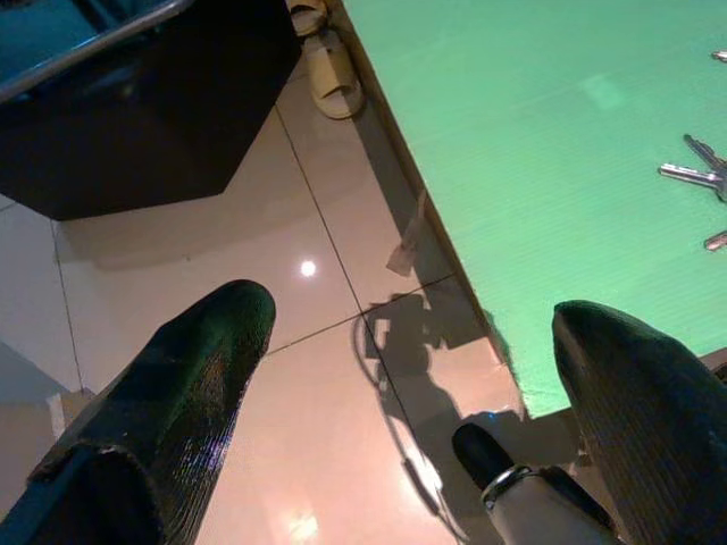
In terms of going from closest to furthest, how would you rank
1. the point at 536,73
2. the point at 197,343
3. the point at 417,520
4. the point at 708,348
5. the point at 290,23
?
1. the point at 197,343
2. the point at 708,348
3. the point at 536,73
4. the point at 417,520
5. the point at 290,23

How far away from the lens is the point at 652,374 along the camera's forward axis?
0.070m

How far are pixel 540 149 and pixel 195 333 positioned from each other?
24.0 cm

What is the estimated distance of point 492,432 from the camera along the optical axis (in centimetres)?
71.3

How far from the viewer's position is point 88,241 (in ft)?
2.904

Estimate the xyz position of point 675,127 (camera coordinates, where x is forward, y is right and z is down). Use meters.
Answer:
(0.260, 0.171, -0.083)

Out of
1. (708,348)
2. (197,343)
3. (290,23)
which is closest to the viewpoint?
(197,343)

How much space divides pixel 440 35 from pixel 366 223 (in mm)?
555

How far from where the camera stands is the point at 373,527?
69.3cm

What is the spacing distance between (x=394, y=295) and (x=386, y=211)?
0.159 meters

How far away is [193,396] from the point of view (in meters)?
0.067

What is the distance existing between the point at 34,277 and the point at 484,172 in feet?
3.057

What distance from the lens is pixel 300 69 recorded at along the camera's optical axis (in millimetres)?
942

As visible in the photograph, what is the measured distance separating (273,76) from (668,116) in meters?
0.763

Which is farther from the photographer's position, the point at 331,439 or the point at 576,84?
the point at 331,439

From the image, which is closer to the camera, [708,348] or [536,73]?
[708,348]

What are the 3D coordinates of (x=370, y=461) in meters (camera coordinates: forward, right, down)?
(0.718, 0.002, 0.286)

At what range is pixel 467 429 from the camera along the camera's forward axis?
0.714 m

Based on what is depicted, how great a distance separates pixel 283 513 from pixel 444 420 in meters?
0.288

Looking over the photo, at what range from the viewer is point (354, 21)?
0.311 meters

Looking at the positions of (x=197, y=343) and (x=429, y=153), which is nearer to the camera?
(x=197, y=343)

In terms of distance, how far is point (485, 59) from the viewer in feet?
0.931

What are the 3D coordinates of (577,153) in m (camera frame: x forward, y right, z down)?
(0.260, 0.117, -0.069)
